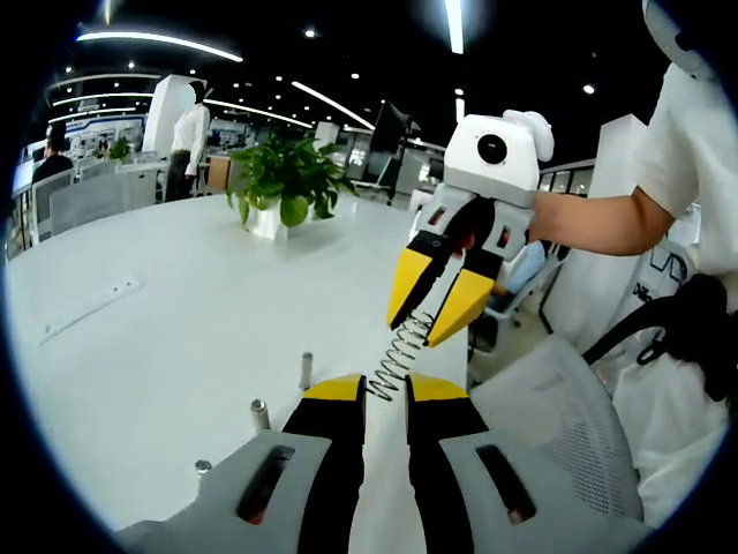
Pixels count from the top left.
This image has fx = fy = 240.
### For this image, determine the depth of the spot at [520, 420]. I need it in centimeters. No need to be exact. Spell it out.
twenty-one centimetres

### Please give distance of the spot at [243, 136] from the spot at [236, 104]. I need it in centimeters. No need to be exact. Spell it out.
one hundred one centimetres

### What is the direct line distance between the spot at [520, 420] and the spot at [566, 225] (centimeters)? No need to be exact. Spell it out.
twenty-three centimetres

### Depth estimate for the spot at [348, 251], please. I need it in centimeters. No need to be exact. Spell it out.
seventy-one centimetres

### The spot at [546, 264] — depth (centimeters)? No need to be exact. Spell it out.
ninety-nine centimetres

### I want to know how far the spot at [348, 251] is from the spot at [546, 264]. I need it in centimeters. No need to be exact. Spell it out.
ninety-four centimetres

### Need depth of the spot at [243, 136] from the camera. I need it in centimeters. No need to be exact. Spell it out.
four hundred ninety-six centimetres

